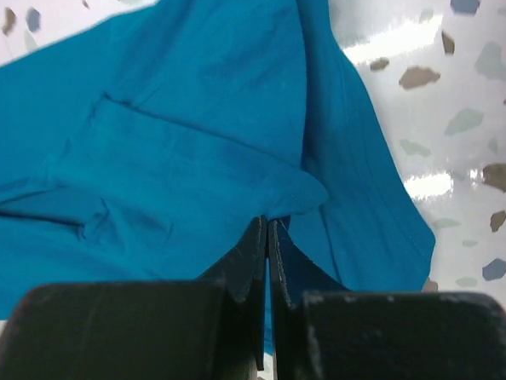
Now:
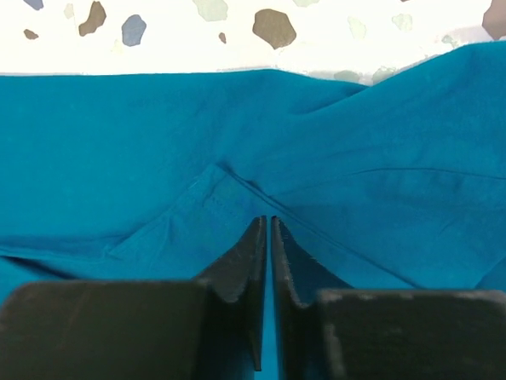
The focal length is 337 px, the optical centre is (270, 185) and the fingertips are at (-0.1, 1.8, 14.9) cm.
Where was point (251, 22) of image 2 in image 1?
out of view
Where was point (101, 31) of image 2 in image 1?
[16, 27]
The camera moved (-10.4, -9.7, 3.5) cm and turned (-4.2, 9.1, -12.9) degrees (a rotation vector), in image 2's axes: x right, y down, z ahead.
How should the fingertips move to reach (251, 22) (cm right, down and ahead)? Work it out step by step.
In image 1: out of view, so can't triangulate
Depth ≈ 15.7 cm
Right of the camera = (x − centre x) × depth / focal length = (251 − 270) × 15.7 / 337 = -0.9 cm
Down from the camera = (y − centre y) × depth / focal length = (22 − 185) × 15.7 / 337 = -7.6 cm
Offset = (right, down, depth) − fingertips = (-0.9, -7.6, 15.7) − (-0.1, 1.8, 14.9) = (-0.8, -9.4, 0.8) cm
Between the fingers? no
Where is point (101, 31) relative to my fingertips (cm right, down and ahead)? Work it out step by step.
In image 1: (16, 27)
Lens distortion: small
Without the rotation = (16, 27) rotated by (4.2, -9.1, 12.9) degrees = (-40, -101)
Parallax in x = -40 − 101 = -141 px
Pixels from centre = -40 − 270 = -310 px
Depth = (focal length × move right − pixels from centre × move ahead) / parallax = (337 × (-10.4) − (-310) × 3.5) / (-141) = (-3504.8 − (-1085)) / (-141) = -2419.8 / (-141) = 17.2 cm
Right of the camera ≈ -8.8 cm
Down from the camera ≈ -8.0 cm
Offset = (right, down, depth) − fingertips = (-8.8, -8.0, 17.2) − (-0.1, 1.8, 14.9) = (-8.7, -9.8, 2.3) cm
Between the fingers? no
